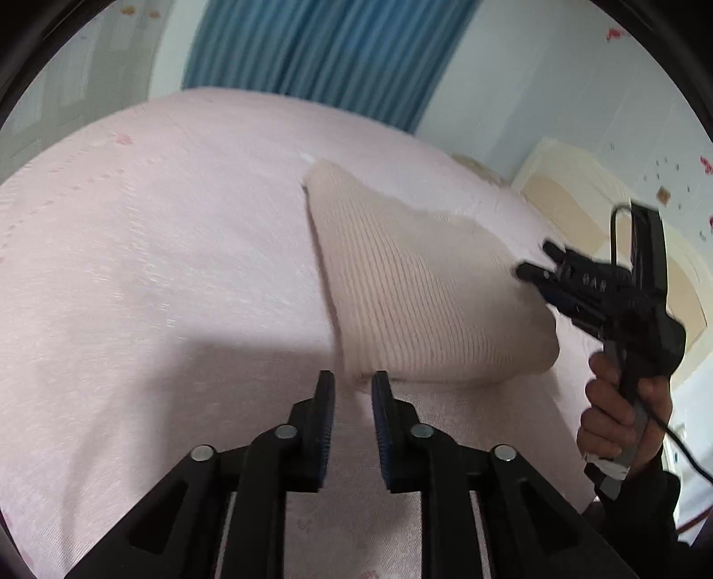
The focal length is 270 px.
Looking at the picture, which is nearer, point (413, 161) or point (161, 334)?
point (161, 334)

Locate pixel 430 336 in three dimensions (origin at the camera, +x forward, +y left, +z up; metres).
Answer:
(0.168, -0.050, -0.017)

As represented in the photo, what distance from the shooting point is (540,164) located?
4.462 ft

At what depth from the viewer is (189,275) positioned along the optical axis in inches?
7.00

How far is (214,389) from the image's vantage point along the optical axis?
133 mm

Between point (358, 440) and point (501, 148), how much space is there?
2.60 m

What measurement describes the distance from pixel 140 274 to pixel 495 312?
274 millimetres

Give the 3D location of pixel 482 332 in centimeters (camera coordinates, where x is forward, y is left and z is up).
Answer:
(17.9, -9.3, -1.6)

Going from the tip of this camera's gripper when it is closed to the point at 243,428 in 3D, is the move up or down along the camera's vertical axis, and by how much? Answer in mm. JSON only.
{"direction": "down", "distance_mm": 27}

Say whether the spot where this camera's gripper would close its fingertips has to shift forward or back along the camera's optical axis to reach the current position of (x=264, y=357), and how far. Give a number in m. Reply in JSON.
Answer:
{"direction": "forward", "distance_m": 0.028}

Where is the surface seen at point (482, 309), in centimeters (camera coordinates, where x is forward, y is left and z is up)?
(19.1, -9.8, 0.0)

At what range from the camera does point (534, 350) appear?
0.625ft

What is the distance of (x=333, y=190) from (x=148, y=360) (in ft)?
0.76

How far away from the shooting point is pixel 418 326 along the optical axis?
16.8cm

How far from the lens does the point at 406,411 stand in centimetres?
9.0

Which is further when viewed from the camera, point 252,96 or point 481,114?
point 481,114

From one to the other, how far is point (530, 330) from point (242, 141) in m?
0.53

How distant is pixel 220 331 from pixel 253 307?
3.1 centimetres

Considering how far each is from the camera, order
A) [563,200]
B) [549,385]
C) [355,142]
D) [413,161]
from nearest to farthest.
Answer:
1. [549,385]
2. [355,142]
3. [413,161]
4. [563,200]

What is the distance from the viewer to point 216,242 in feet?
0.70

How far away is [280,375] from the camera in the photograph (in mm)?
155

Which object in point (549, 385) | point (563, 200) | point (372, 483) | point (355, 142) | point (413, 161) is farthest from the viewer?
point (563, 200)

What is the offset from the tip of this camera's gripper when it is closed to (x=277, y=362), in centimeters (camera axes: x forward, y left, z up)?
(3.0, 4.4, 0.3)

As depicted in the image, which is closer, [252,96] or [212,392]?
[212,392]

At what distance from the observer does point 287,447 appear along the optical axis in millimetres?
70

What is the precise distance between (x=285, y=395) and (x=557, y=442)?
25.9cm

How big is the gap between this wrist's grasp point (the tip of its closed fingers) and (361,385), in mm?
35
